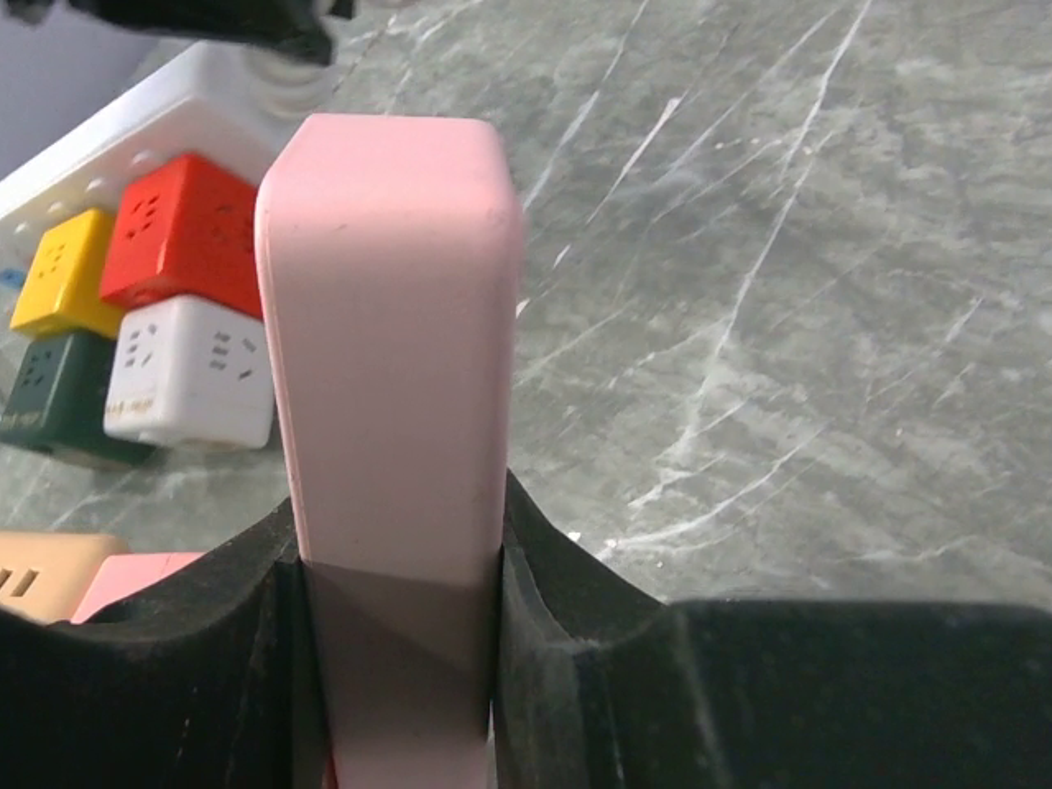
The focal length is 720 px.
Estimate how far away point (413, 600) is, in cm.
9.6
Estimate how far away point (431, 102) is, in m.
0.39
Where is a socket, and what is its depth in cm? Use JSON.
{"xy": [181, 250], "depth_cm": 29.8}
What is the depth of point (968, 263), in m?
0.22
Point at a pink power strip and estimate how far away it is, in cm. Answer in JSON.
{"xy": [388, 212], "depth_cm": 7.0}
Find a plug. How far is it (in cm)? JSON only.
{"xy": [191, 395], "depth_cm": 29.6}
